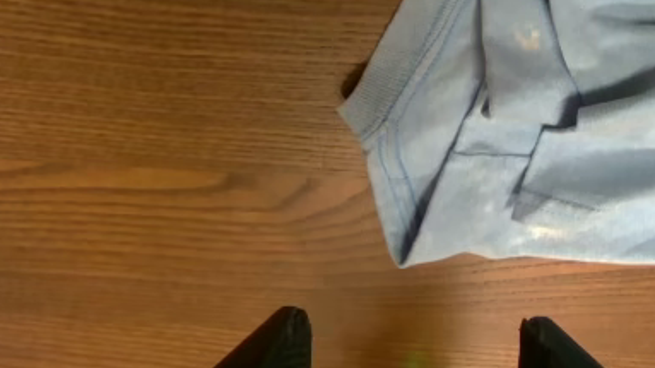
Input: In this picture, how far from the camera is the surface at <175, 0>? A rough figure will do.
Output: 23 cm.
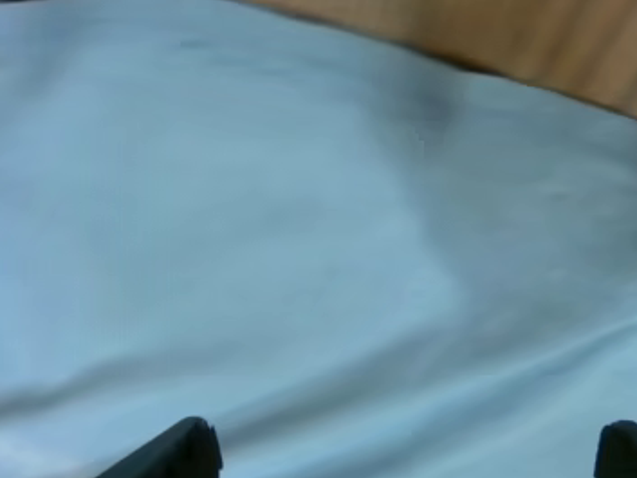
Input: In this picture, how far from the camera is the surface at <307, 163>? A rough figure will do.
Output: 17 cm.
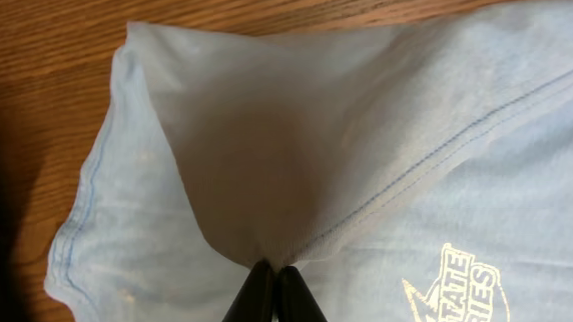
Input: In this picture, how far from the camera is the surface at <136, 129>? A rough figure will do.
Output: 19 cm.
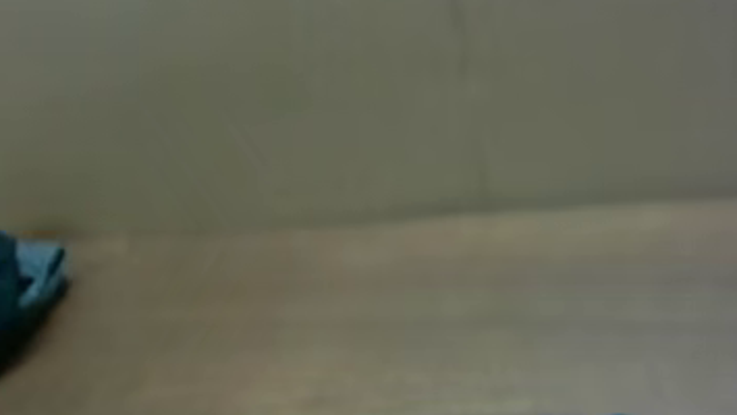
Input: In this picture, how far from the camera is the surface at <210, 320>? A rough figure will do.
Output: 64 cm.
